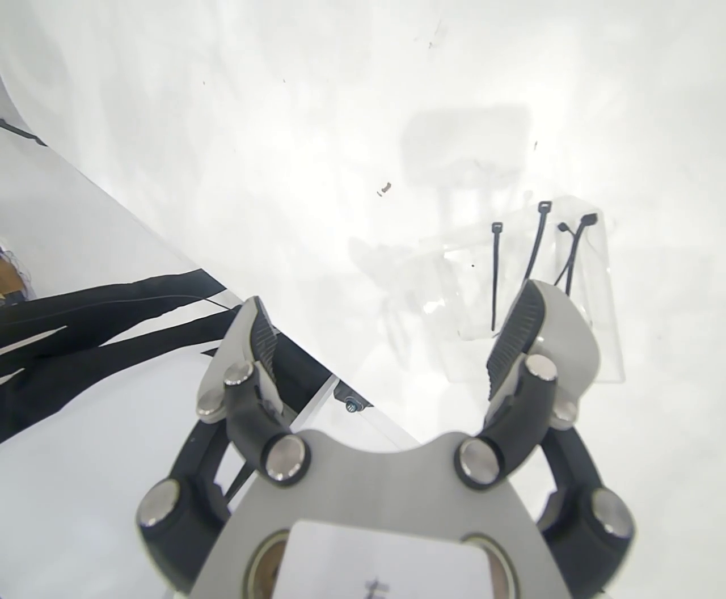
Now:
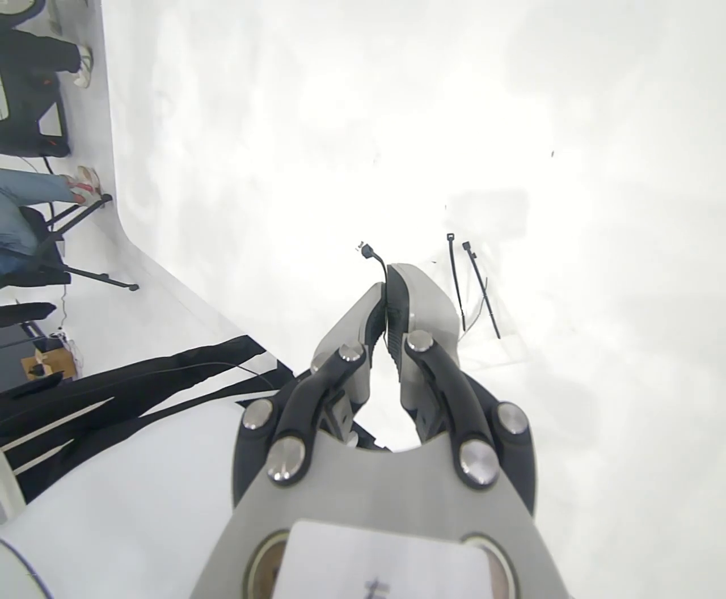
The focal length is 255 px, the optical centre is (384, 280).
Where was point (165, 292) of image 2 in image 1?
[113, 205]
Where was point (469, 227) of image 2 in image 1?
[580, 181]
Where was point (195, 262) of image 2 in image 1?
[136, 180]
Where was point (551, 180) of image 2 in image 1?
out of view
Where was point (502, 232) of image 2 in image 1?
[633, 196]
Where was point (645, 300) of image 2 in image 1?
out of view
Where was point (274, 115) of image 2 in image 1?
out of view
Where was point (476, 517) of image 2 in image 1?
on the gripper
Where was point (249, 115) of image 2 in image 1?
out of view
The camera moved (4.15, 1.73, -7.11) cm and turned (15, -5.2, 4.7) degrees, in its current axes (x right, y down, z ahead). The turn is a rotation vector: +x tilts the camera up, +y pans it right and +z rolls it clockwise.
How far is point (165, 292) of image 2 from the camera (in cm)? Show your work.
In image 1: (113, 205)
Lens distortion: small
With the camera's turn undone = (113, 205) rotated by (-15, 5.2, -4.7) degrees = (163, 296)
Parallax in y = 296 − 292 = 4 px, too small to triangulate
Depth by eye ≈ 189.1 cm
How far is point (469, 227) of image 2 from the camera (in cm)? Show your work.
In image 1: (580, 181)
Lens distortion: small
With the camera's turn undone = (580, 181) rotated by (-15, 5.2, -4.7) degrees = (597, 232)
Parallax in x = 597 − 469 = 128 px
Pixels from centre = 597 − 384 = 213 px
Depth = (focal length × move right − pixels from centre × move ahead) ÷ parallax = (255 × 4.15 − 213 × (-7.11)) ÷ 128 = (1058.25 − (-1514.43)) ÷ 128 = 2572.68 ÷ 128 = 20.1 cm
